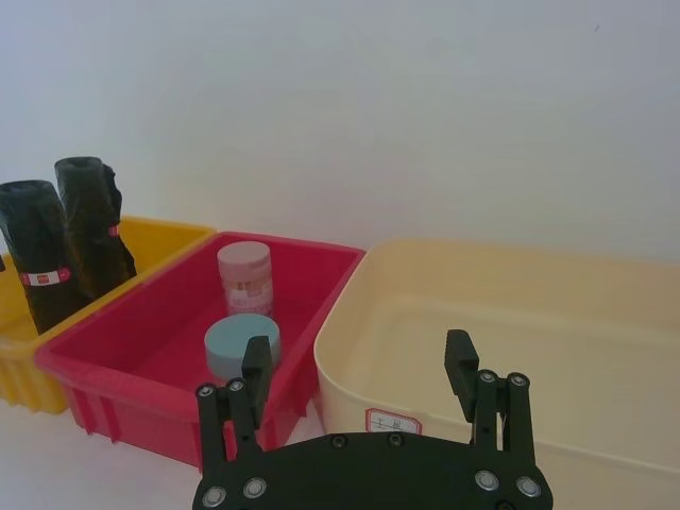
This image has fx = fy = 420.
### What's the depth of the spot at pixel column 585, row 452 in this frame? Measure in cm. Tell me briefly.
About 19.5 centimeters.

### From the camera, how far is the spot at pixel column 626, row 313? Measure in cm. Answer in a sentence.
I'd estimate 42.4 centimeters.

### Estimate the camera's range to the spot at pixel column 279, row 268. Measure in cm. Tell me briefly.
46.5 centimeters or so.

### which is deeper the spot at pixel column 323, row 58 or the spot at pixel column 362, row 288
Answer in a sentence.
The spot at pixel column 323, row 58 is deeper.

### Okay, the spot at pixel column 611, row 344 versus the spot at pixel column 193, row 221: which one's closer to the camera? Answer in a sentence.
I'd say the spot at pixel column 611, row 344.

